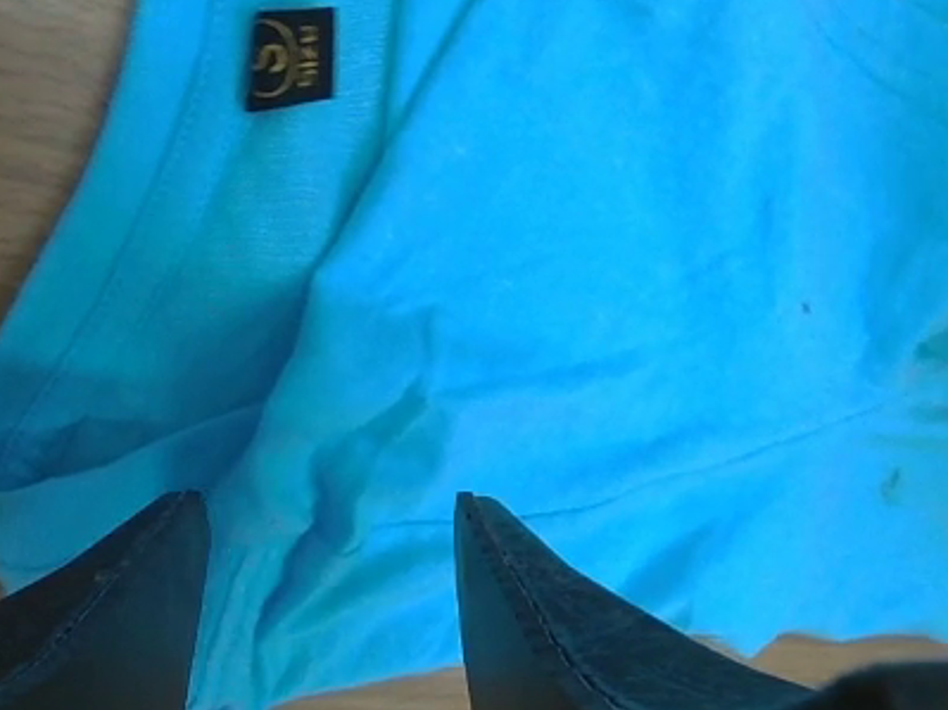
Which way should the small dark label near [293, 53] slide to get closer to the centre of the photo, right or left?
Right
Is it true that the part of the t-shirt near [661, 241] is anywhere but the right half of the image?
No
